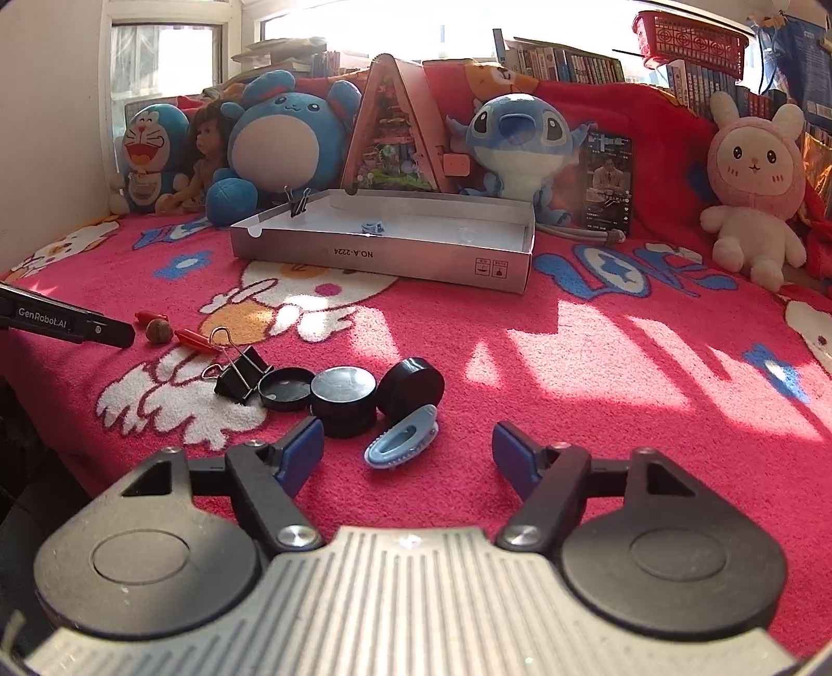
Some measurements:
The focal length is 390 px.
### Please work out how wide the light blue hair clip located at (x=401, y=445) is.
Roughly 1.7 cm.

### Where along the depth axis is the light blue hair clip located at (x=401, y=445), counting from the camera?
Roughly 16.2 cm.

